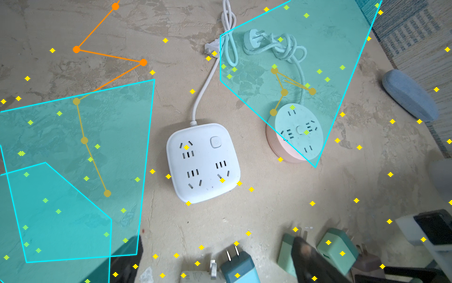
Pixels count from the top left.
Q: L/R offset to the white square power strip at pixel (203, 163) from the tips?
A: Left 17 mm
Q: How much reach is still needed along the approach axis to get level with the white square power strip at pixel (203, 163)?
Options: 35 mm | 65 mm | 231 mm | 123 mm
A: 123 mm
